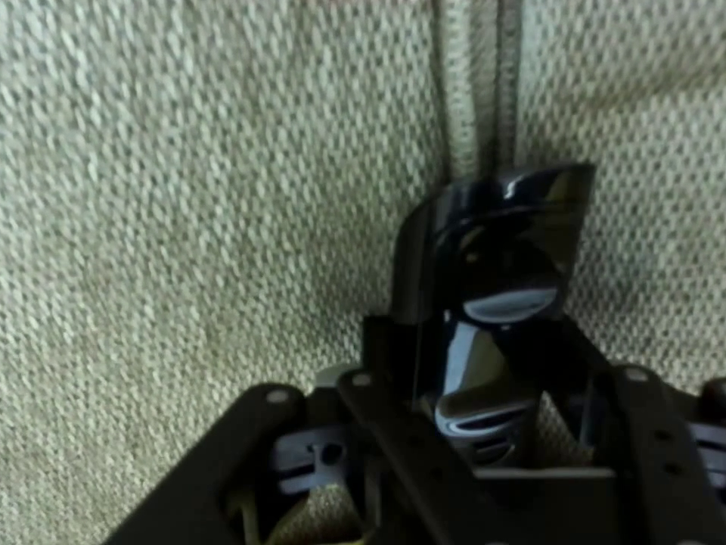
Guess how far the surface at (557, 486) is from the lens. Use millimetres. It's roughly 93 mm from the lens.
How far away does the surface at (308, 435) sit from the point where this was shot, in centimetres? Maybe 11.5 cm.
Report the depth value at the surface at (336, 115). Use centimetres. Estimated at 12.0 cm.
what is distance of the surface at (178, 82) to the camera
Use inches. I'd say 4.4 in.
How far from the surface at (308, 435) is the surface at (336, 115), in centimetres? The distance is about 6.8 cm.
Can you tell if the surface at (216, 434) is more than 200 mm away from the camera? nope
